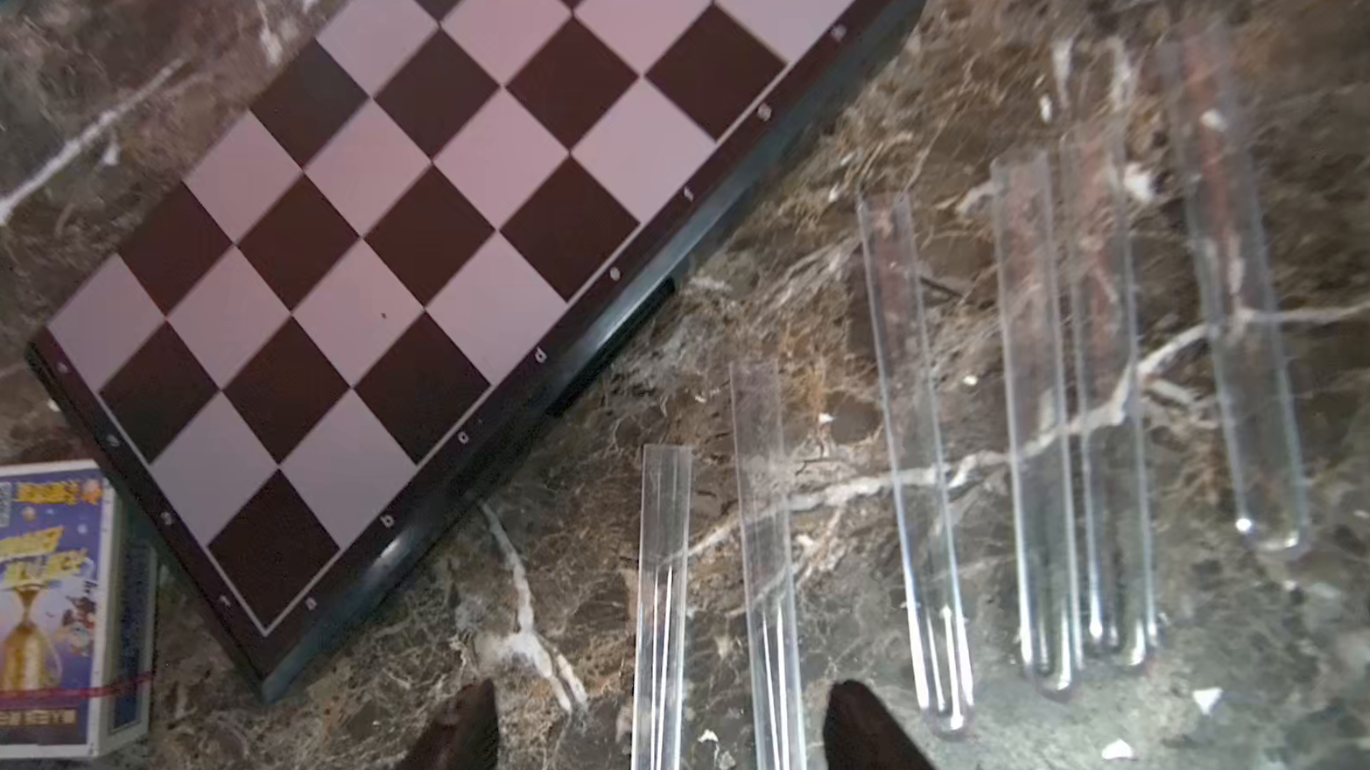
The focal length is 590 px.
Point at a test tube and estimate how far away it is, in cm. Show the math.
Location: (1195, 59)
Opposite edges: (1189, 22), (1280, 553)
Size in the image = sqrt((1280 - 1189)**2 + (553 - 22)**2) = 539 px
Real size ~ 15.8 cm
Distance = focal length * real size / size in the image = 590 * 15.8 / 539 = 17.3 cm
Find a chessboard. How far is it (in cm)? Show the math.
Location: (313, 355)
Opposite edges: (292, 60), (609, 354)
Size in the image = sqrt((609 - 292)**2 + (354 - 60)**2) = 432 px
Real size ~ 14.4 cm
Distance = focal length * real size / size in the image = 590 * 14.4 / 432 = 19.7 cm
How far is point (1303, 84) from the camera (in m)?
0.185
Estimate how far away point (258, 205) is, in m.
0.193
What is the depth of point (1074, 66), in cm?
19.5
